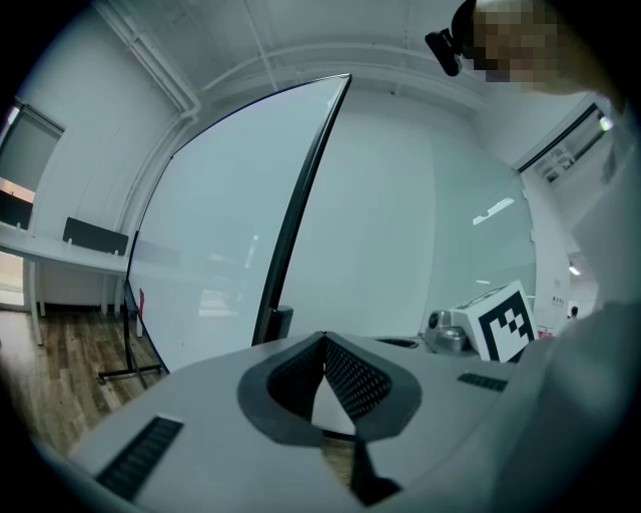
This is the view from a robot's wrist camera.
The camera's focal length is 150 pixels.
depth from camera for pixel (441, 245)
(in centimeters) 65.1 cm
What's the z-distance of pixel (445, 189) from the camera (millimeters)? 689 mm
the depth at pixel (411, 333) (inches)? 23.8 in
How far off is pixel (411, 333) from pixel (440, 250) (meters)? 0.430 m
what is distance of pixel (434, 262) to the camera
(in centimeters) 64.7 cm
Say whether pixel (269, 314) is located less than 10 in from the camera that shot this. yes
